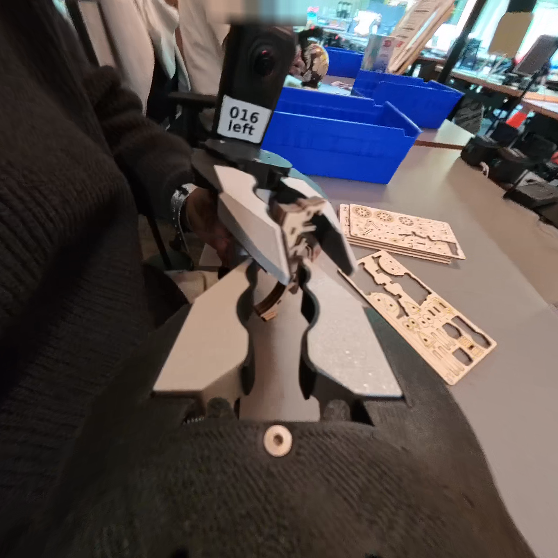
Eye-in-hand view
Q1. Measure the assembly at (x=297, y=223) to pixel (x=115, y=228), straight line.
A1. 0.159 m.

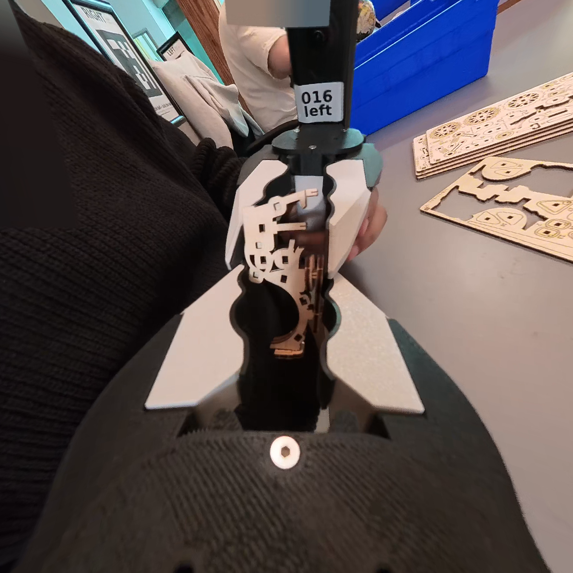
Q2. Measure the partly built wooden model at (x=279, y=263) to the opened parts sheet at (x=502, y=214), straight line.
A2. 0.209 m.

